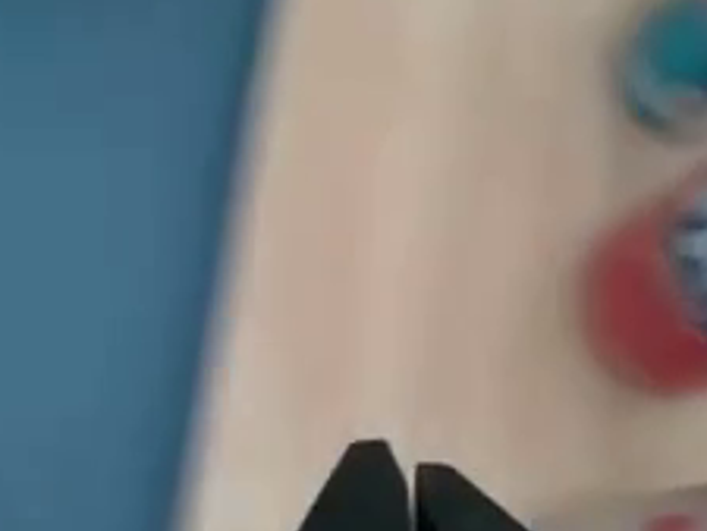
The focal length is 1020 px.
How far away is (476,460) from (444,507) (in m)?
0.240

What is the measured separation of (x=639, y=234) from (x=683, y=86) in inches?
2.83

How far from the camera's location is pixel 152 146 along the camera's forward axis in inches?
14.72

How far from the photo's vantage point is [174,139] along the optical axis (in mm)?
377

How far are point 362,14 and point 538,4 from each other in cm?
6.8

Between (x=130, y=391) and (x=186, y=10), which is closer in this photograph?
(x=130, y=391)

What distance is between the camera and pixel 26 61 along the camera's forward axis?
0.370m

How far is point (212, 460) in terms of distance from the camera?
304 millimetres

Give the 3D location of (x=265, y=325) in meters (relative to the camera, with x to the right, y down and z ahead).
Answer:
(-0.028, 0.019, 0.321)

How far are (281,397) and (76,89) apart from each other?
143 mm

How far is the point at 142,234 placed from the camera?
1.194ft

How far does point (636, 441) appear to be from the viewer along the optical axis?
0.343 m

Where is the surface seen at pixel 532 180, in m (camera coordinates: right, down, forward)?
(0.062, -0.029, 0.361)

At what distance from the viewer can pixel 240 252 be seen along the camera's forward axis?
0.326m

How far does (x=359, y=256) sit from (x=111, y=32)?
0.132 m

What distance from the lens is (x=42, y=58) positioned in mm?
372

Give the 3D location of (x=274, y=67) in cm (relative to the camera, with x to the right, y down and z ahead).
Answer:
(-2.7, -6.6, 34.7)

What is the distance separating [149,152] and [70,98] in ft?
0.112

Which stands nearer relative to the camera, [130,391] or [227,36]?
[130,391]

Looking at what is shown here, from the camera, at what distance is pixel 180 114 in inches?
14.97
